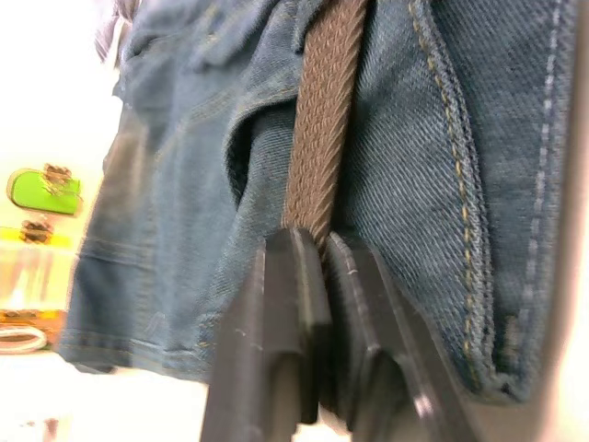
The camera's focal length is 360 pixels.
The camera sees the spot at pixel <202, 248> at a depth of 17.1 centimeters.
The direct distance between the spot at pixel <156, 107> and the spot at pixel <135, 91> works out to 2.6 centimeters.
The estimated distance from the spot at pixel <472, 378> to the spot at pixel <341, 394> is 2.7 centimeters.
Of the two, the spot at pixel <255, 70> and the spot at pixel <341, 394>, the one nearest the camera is the spot at pixel <341, 394>.
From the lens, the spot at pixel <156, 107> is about 28.3 centimeters away.
